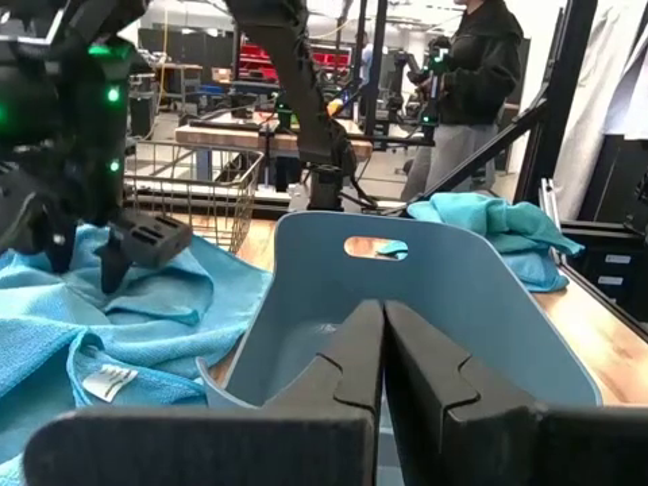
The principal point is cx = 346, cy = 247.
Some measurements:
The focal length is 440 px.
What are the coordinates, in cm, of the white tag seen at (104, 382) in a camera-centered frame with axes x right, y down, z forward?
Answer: -15.3, 8.6, 27.4
